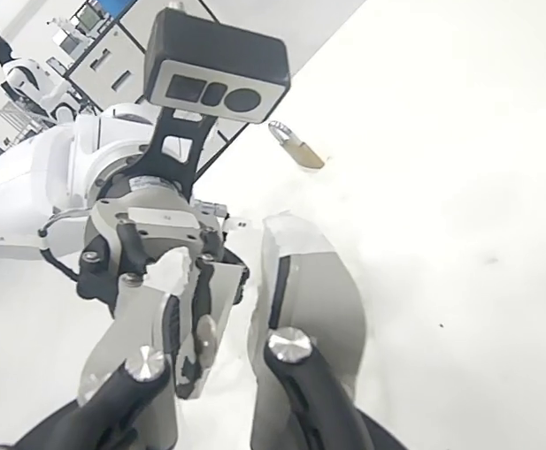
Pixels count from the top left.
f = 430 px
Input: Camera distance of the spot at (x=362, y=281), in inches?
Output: 12.5 inches.
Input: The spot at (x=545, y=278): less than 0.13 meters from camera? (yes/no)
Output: No.
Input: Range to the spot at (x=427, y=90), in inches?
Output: The camera is 16.4 inches from the spot at (x=427, y=90).
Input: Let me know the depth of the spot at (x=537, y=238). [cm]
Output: Somewhere near 26.3 centimeters.
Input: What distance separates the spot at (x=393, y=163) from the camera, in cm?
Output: I'd say 38.2 centimeters.
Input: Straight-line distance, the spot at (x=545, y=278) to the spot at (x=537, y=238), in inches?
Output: The distance is about 1.1 inches.
